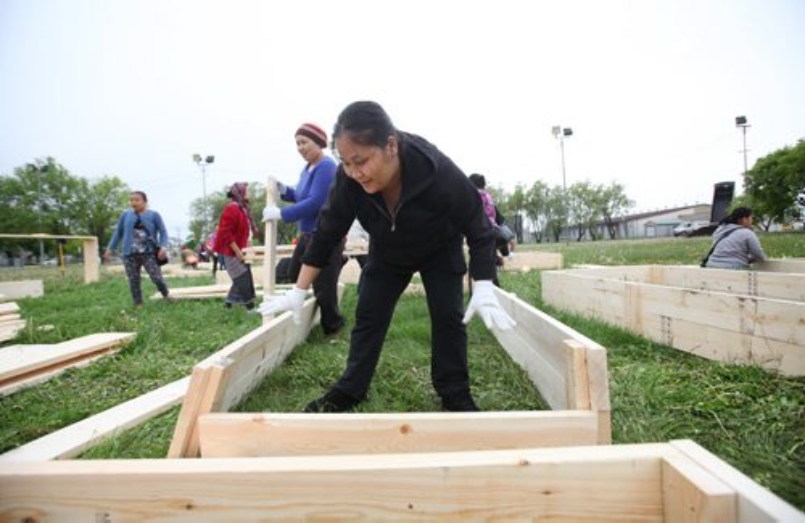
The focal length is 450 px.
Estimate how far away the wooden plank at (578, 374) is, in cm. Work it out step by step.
Edge pixels: (575, 341), (578, 409)
Actual size ≈ 24.8 cm
Size in the image = √((578 - 575)² + (409 - 341)²) = 68 px
Depth = focal length × actual size / size in the image = 450 × 24.8 / 68 = 164.1 cm
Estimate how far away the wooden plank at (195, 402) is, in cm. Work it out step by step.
Edge pixels: (217, 359), (181, 458)
Actual size ≈ 37.4 cm
Size in the image = √((217 - 181)² + (458 - 359)²) = 105 px
Depth = focal length × actual size / size in the image = 450 × 37.4 / 105 = 160.3 cm
